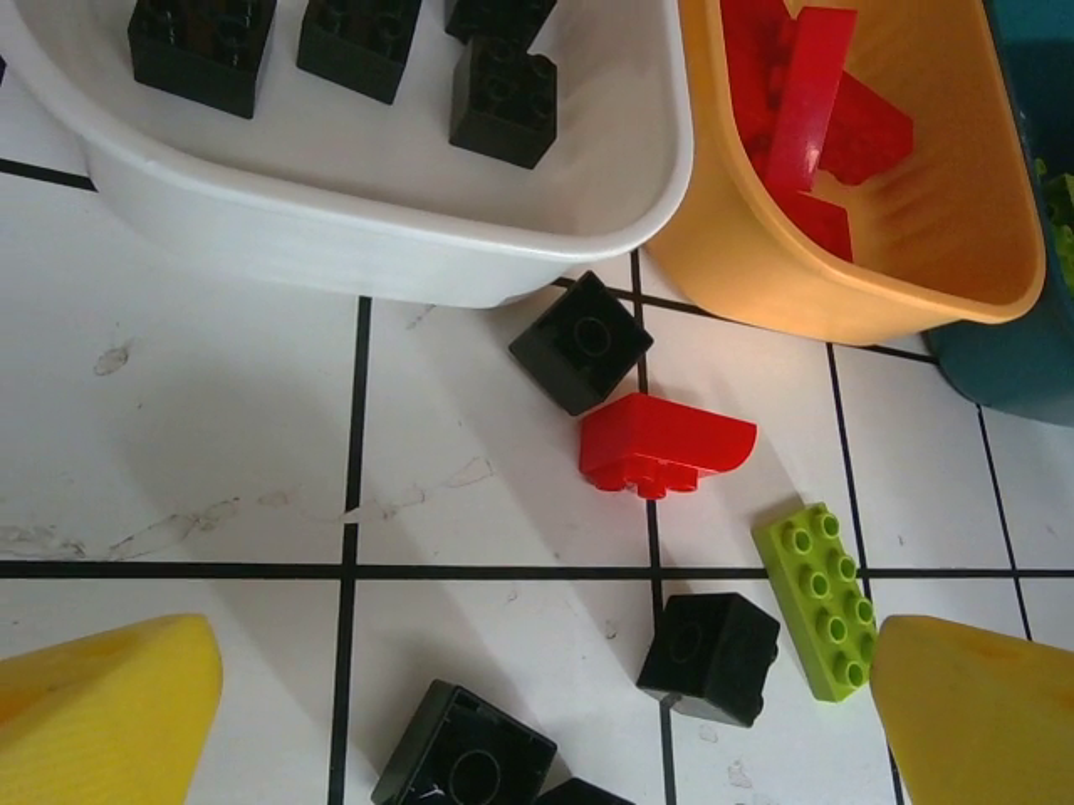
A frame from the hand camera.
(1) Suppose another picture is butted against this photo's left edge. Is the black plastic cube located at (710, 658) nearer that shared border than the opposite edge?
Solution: no
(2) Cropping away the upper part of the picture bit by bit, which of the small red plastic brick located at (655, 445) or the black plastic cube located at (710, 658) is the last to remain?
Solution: the black plastic cube
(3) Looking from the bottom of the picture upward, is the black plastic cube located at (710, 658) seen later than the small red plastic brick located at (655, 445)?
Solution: no
